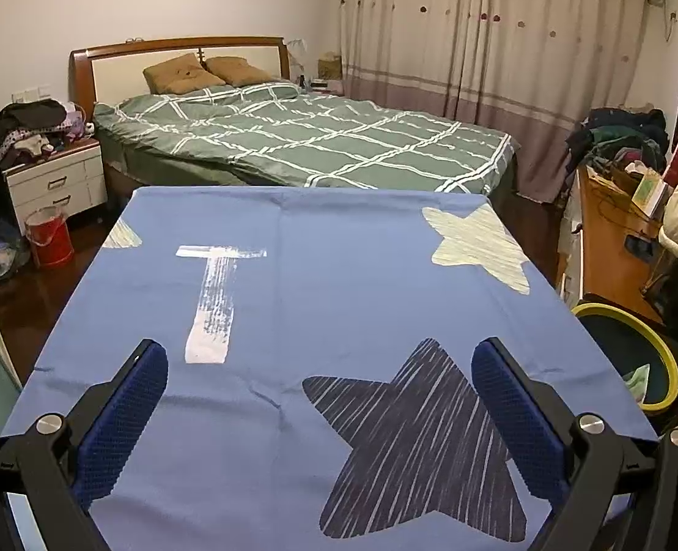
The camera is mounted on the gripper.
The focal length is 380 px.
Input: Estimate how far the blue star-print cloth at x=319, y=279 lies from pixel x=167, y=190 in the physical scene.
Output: 0.323 metres
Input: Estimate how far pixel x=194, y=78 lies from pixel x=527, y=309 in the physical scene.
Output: 2.480 metres
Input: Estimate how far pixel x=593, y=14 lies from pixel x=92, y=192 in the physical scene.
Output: 3.840 metres
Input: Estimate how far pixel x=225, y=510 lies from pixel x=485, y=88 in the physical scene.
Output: 3.364 metres
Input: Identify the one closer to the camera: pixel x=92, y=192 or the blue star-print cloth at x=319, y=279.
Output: The blue star-print cloth at x=319, y=279
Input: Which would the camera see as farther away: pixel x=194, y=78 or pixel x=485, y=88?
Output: Pixel x=485, y=88
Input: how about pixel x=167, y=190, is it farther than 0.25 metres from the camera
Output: Yes
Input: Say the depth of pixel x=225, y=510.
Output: 0.216 metres
